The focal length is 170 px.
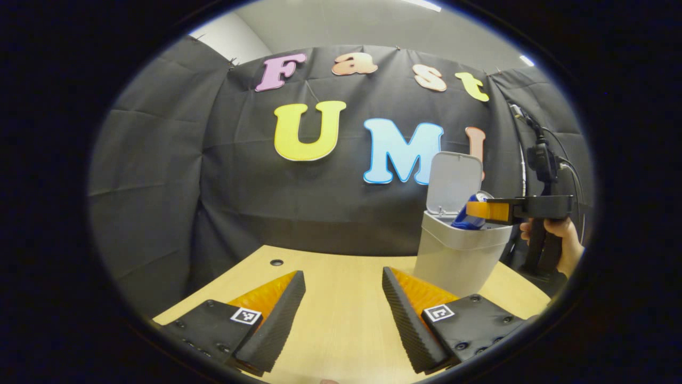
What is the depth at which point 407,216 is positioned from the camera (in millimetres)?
651

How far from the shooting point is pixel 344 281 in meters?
0.526

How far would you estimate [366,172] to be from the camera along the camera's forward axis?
2.138 feet

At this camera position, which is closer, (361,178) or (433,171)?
(433,171)

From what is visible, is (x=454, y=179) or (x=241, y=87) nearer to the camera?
(x=454, y=179)

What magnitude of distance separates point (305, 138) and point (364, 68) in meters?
0.516

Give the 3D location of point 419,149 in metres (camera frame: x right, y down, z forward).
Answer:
(0.319, -0.220, 0.621)

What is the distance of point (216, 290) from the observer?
0.365m

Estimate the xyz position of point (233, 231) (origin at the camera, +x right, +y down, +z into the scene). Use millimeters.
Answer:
(-563, 203, 744)

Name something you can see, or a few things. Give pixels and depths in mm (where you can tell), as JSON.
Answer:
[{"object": "grey desktop bin", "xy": [458, 256]}, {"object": "wooden table", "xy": [331, 298], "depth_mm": 436}, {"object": "blue pop can", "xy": [468, 220]}]

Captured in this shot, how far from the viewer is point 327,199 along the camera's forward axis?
2.222 ft

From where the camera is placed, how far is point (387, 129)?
0.627 metres

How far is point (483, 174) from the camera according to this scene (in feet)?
1.895

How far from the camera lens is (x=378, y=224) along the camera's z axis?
666mm

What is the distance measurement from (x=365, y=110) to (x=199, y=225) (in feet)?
3.723

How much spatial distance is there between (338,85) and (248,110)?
1.560 ft

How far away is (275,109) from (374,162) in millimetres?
547
